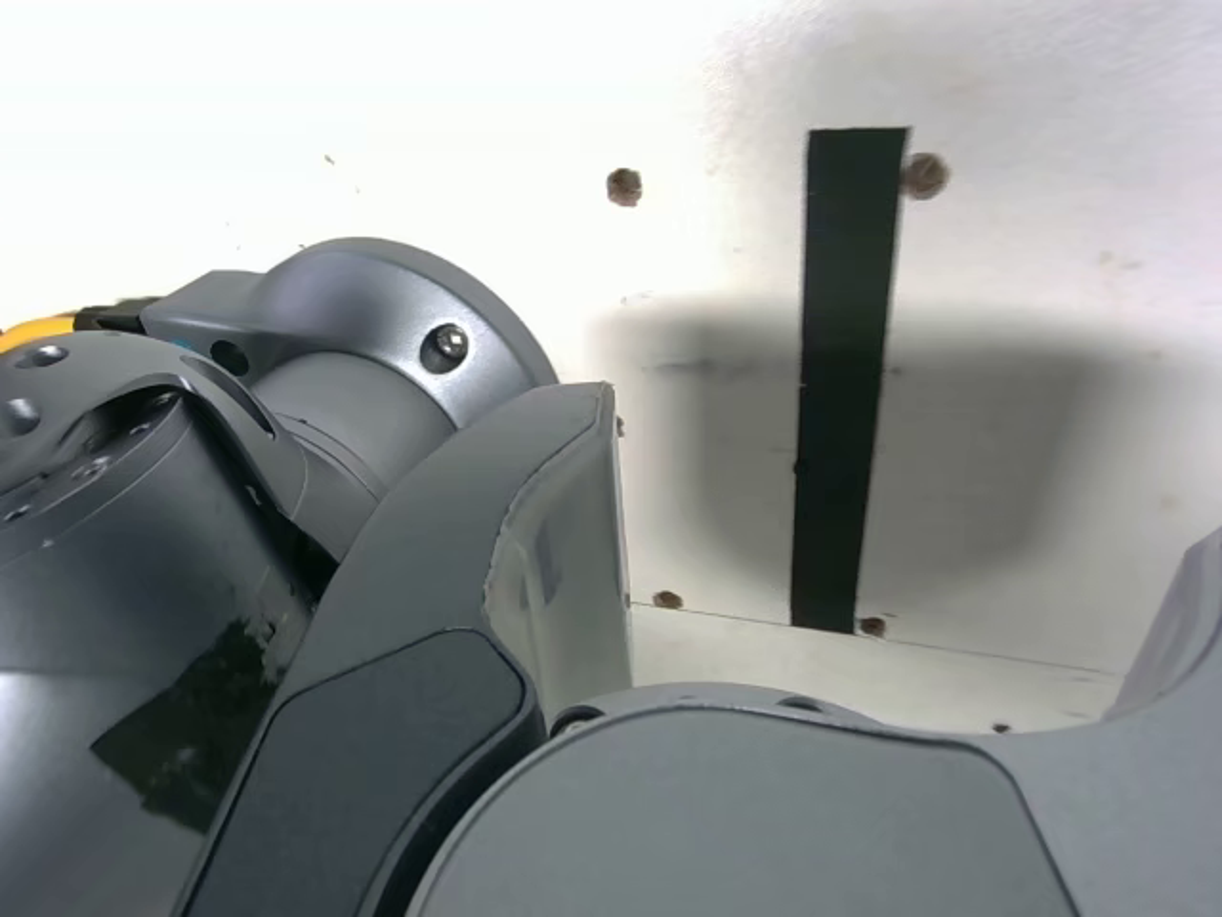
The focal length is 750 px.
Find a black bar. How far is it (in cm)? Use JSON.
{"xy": [844, 362], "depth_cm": 18.2}
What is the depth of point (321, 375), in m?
0.19
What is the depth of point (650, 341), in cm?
19.4
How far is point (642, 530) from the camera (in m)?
0.23
